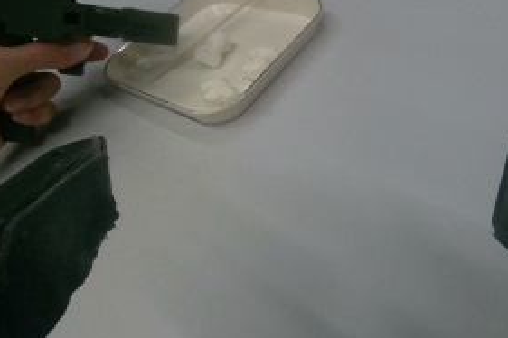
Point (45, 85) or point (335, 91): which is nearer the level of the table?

It's point (335, 91).

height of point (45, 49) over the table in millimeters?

It's 70mm up.

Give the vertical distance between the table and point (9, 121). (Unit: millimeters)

It's 36mm up.

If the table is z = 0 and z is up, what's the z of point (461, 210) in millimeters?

Its height is 0mm.

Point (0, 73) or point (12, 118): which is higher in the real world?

Point (0, 73) is higher.

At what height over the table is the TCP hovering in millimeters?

I'd estimate 95mm.

